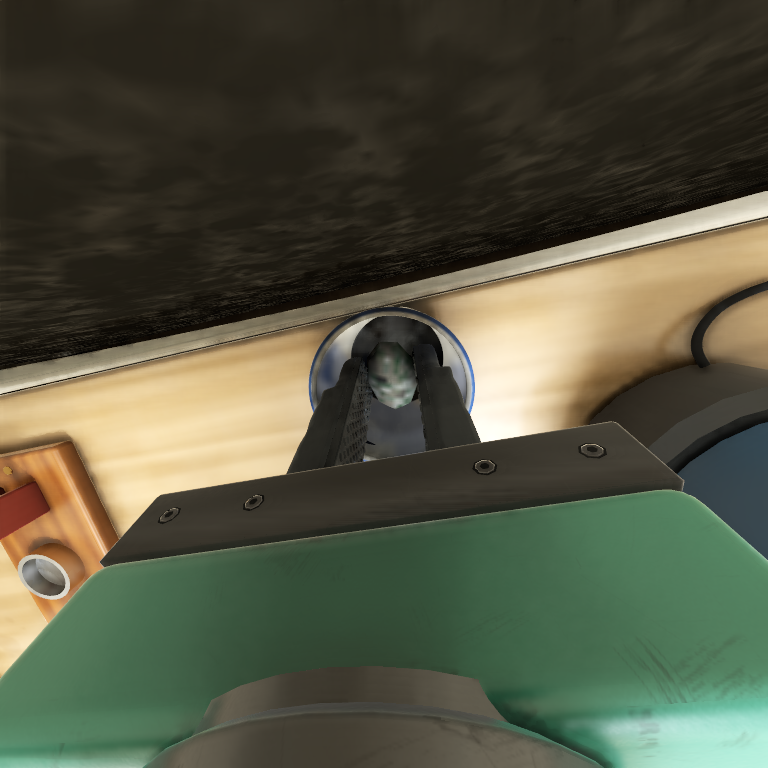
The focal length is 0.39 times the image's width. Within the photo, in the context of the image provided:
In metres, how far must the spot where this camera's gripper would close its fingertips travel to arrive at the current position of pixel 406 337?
0.060

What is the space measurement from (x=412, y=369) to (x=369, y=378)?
0.024 meters

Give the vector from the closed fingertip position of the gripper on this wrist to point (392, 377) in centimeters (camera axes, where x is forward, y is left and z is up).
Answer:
(-1.3, 0.0, -0.4)

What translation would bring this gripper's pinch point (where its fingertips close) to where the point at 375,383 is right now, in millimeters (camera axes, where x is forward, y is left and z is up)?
(-9, 9, -7)

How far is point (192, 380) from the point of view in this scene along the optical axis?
0.874ft

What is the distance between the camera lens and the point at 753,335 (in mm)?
228

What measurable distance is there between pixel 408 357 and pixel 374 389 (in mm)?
26

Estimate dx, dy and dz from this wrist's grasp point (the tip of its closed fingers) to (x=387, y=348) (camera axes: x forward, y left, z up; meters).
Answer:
(-0.015, 0.003, 0.011)

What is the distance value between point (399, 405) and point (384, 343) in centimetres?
3.6

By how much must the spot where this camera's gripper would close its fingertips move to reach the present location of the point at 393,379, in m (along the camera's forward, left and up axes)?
(-0.013, -0.001, -0.005)

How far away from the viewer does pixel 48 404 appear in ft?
0.924

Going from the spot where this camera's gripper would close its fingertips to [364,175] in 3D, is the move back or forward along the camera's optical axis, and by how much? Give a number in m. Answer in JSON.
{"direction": "forward", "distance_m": 0.023}

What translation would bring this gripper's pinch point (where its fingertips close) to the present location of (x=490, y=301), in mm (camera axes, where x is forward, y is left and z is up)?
(49, -72, 51)

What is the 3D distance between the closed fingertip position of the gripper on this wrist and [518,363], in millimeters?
112

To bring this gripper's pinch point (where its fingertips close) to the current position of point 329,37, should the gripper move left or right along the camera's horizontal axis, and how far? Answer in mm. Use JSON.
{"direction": "left", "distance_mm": 21}

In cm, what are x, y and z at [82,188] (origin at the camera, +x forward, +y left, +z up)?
(15.0, 13.8, 8.9)

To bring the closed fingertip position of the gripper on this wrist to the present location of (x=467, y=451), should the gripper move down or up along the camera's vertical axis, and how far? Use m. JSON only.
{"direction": "down", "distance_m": 0.022}

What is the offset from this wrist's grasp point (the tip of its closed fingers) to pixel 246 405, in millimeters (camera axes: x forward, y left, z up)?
(83, 117, -25)

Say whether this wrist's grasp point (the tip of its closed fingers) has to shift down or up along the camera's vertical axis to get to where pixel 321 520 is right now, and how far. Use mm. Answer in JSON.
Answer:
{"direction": "down", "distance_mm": 34}

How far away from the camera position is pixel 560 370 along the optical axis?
9.57 inches
